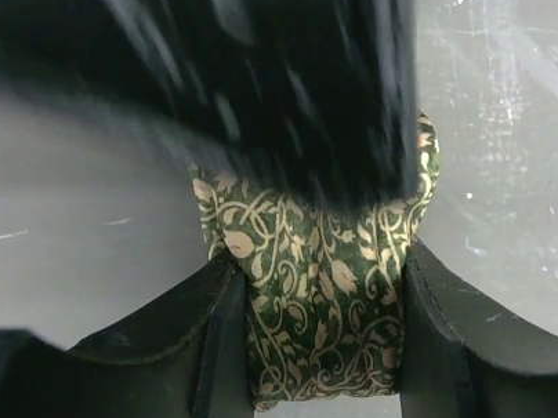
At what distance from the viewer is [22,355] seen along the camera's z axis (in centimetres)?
4.0

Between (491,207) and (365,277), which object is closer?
(365,277)

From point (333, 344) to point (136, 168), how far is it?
82 mm

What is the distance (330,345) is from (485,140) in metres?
0.076

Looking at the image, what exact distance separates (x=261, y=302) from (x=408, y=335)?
0.030 m

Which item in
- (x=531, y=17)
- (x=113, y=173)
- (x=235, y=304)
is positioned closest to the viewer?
(x=235, y=304)

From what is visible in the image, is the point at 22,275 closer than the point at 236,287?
No

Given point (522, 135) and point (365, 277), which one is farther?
point (522, 135)

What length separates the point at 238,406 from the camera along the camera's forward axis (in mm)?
104

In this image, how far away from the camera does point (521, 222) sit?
0.152 meters

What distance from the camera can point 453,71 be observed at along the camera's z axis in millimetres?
142

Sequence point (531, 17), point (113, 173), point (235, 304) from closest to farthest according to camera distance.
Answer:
point (235, 304)
point (531, 17)
point (113, 173)

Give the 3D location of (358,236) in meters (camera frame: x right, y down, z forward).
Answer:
(0.016, 0.005, 0.107)

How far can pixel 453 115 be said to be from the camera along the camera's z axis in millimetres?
145

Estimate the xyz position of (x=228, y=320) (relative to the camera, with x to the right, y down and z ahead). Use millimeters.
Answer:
(-8, 19, 93)

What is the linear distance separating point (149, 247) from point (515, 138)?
0.365 feet

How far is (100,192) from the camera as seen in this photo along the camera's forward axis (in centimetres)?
16.3

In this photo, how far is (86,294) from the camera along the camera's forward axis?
172 millimetres

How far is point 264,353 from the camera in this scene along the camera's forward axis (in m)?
0.111

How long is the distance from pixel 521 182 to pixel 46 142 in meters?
0.137

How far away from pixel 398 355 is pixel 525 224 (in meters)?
0.067

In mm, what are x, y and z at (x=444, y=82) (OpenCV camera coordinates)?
(45, -35, 143)

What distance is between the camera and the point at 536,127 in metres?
0.144
